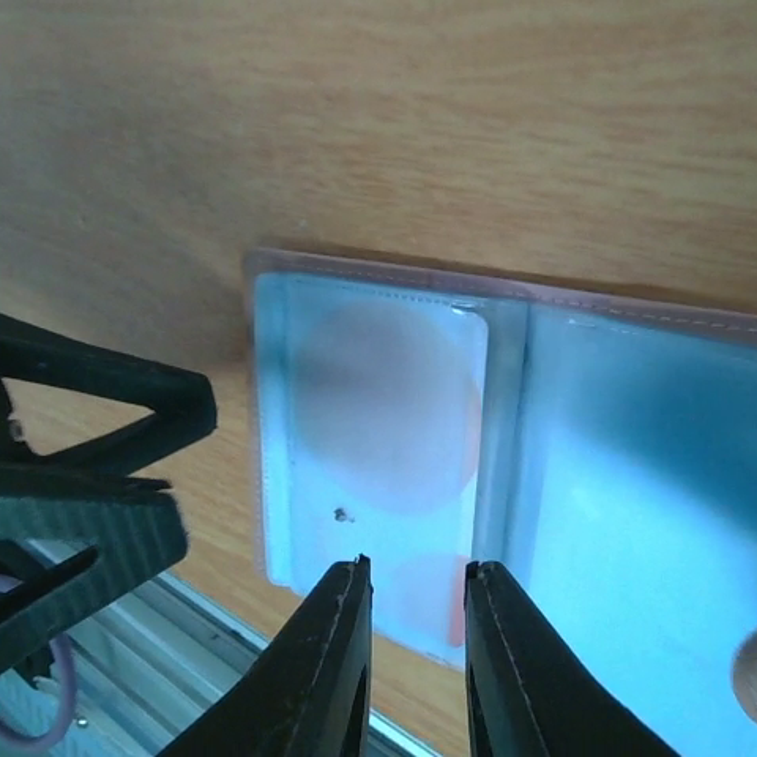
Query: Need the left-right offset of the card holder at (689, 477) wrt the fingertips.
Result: right by 5.2 centimetres
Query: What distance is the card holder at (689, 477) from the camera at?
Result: 11.8 centimetres
